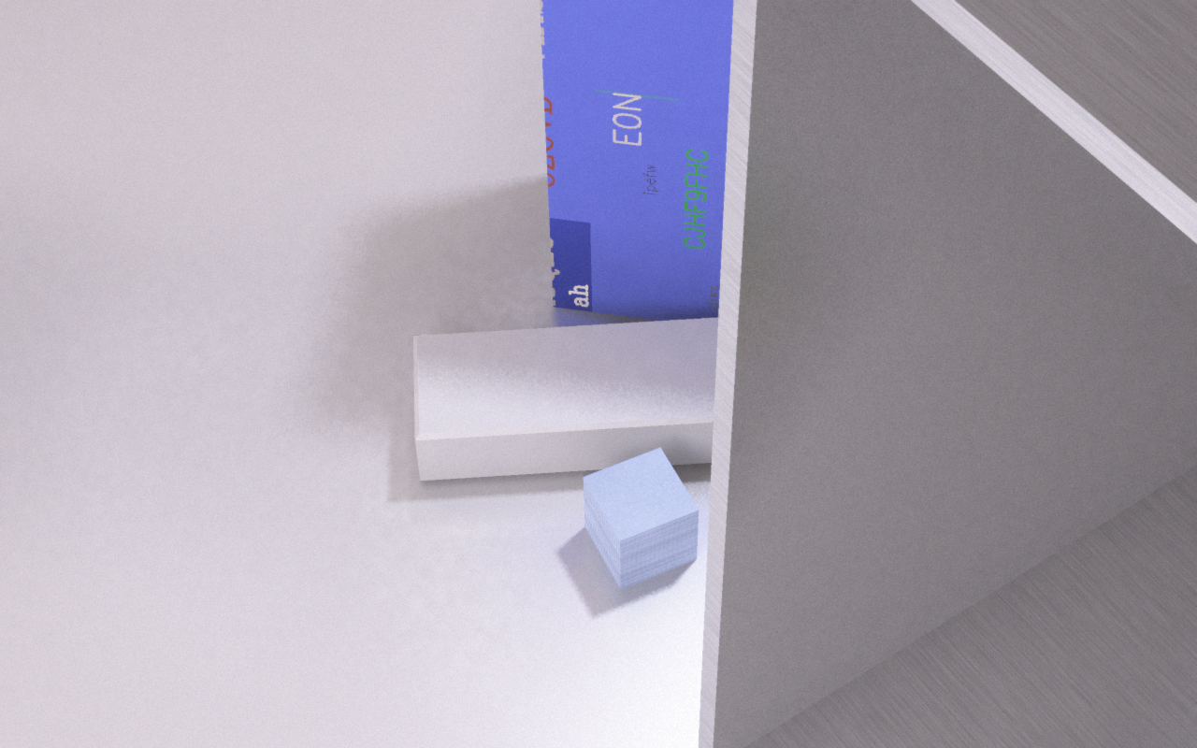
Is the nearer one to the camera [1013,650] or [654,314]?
[1013,650]

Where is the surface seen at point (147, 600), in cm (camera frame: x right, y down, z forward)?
(-13.1, 6.6, 62.1)

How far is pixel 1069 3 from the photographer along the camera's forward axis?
0.317 metres

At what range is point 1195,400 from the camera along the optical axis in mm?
605

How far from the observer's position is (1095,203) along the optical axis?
1.607ft

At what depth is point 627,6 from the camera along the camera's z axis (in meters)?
0.585

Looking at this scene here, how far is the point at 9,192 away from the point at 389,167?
12.9 centimetres

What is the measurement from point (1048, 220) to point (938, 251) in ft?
0.117

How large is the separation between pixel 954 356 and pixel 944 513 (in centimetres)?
6.9

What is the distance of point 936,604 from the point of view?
1.946ft

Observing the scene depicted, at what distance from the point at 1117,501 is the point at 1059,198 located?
0.554 ft

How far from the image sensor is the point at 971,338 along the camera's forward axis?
0.498 m

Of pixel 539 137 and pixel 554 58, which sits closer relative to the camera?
pixel 554 58

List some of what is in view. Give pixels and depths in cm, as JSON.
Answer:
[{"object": "block", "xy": [641, 518], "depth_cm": 60.7}]

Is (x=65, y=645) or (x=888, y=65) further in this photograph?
(x=65, y=645)

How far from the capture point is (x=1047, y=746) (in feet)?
1.902

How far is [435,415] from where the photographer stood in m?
0.634

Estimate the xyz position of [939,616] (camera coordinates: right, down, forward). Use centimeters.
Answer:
(9.6, 6.8, 60.0)
